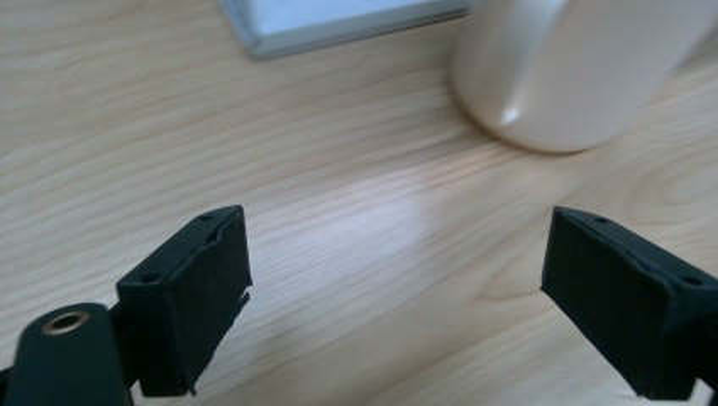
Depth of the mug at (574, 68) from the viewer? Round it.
Approximately 13 cm.
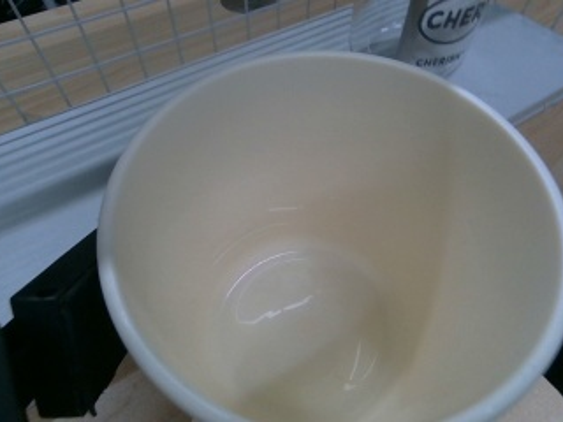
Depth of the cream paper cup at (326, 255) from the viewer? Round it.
Approximately 14 cm.
